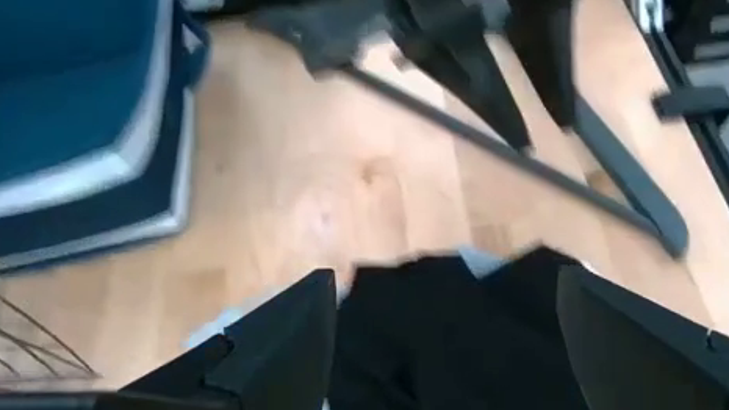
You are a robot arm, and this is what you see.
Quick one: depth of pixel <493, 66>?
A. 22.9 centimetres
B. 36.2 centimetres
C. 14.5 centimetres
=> A. 22.9 centimetres
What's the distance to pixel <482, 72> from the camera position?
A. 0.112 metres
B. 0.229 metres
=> B. 0.229 metres
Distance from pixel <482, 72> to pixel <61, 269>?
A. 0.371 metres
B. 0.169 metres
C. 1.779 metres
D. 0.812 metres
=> A. 0.371 metres
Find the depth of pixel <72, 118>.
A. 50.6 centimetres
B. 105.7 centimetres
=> A. 50.6 centimetres
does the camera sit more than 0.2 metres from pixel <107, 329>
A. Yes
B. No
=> A. Yes
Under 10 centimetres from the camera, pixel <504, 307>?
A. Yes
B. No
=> B. No
